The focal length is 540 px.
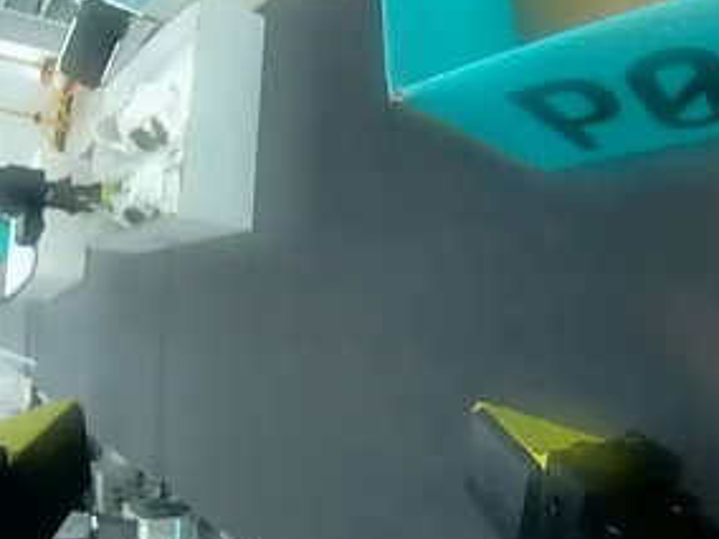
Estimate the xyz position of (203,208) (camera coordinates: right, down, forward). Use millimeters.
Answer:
(-173, -67, 575)

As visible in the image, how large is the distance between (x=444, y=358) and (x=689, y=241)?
0.204 meters

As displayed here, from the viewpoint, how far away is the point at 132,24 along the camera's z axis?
1.532m

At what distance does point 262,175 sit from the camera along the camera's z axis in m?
0.613

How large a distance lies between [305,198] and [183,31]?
32.2cm

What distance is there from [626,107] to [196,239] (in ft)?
1.908

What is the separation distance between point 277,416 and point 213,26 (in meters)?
0.465

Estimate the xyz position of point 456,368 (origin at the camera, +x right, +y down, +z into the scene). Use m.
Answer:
(0.075, 0.076, 0.402)

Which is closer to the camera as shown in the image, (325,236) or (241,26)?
(325,236)

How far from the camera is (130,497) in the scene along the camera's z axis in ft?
6.713

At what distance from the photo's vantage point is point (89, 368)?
103.7cm

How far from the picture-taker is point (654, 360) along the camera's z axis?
0.961 feet

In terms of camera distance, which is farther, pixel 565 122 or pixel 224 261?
pixel 224 261

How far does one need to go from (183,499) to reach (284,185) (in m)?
0.467

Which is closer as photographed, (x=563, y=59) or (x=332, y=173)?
(x=563, y=59)

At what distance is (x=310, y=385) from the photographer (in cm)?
52.0

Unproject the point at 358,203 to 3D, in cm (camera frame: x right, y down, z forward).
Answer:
(-0.1, -6.1, 49.5)

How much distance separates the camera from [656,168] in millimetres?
299

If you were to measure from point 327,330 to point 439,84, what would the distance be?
315 mm

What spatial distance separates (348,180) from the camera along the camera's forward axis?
0.506 m

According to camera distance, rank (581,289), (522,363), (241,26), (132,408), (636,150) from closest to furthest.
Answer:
1. (636,150)
2. (581,289)
3. (522,363)
4. (241,26)
5. (132,408)

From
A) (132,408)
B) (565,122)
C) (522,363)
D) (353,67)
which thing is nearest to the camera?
(565,122)

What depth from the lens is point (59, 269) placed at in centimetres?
110.0
